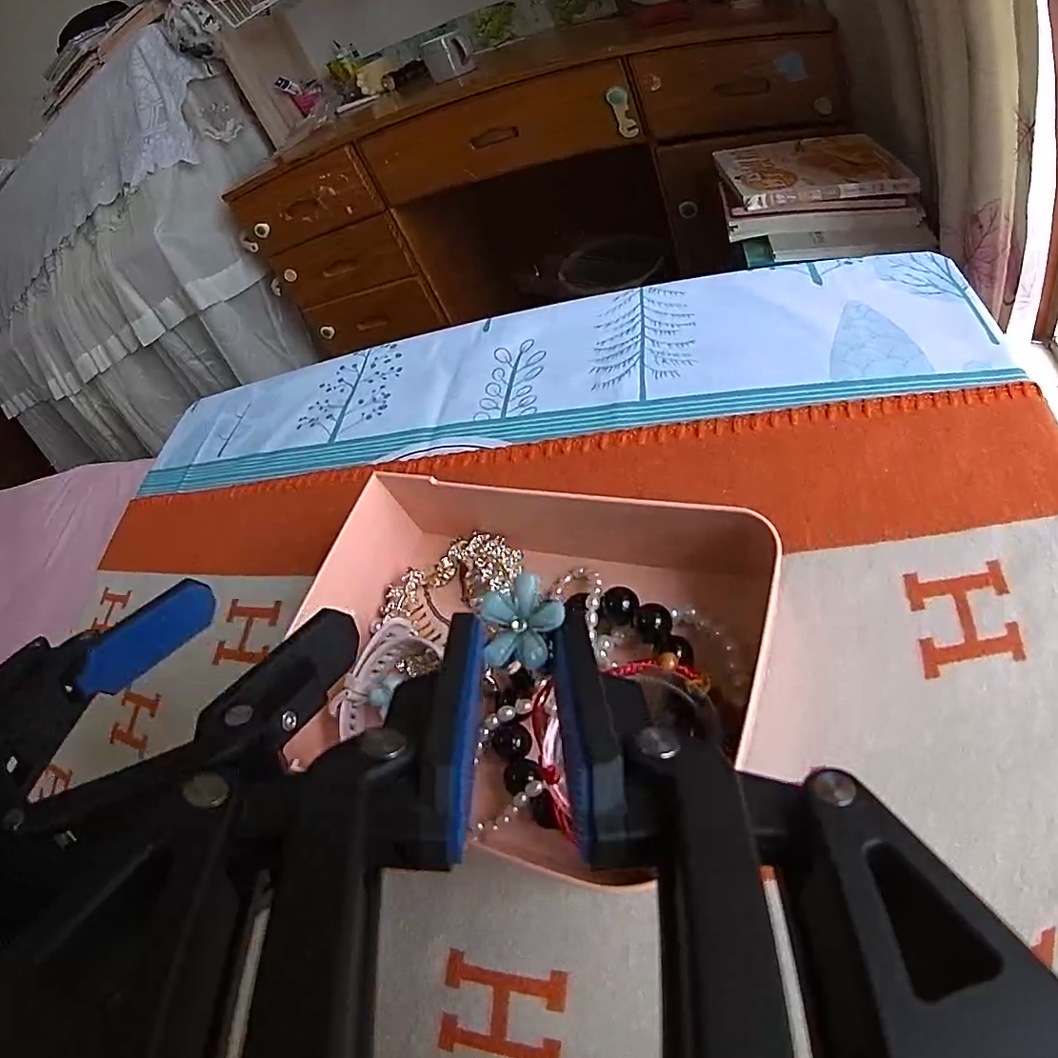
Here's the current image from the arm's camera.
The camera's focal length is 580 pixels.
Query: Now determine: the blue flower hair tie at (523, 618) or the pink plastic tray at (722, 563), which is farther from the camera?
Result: The pink plastic tray
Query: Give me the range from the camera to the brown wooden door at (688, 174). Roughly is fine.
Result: 0.83 m
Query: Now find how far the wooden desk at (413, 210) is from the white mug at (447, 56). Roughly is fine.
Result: 0.32 m
